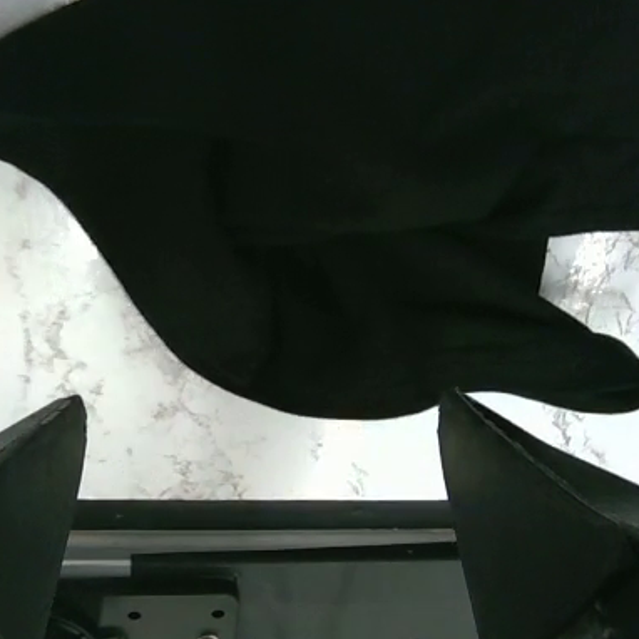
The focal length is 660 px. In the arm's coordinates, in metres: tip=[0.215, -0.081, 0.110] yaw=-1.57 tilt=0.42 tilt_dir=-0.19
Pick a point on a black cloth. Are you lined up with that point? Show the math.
Black cloth: at (322, 138)
Spot straight below the gripper: (242, 289)
Gap right in the picture ≈ 0.024 m
Gap up in the picture ≈ 0.047 m
Picture right, in the arm's axes = (cos(yaw), sin(yaw)) = (cos(-1.57), sin(-1.57)) = (0.001, -1.000)
Picture up, in the arm's axes = (-sin(yaw), cos(yaw)) = (1.000, 0.001)
Move = gap right * picture right + gap up * picture up = 0.024 * (0.001, -1.000) + 0.047 * (1.000, 0.001) = (0.047, -0.024) m
New position = tip + move = (0.215, -0.081) + (0.047, -0.024) = (0.262, -0.105) m
Distance to move = sqrt(0.047^2 + (-0.024)^2) = 0.053 m
Lined up (within 0.02 m)? 0.053 >= 0.02, so no
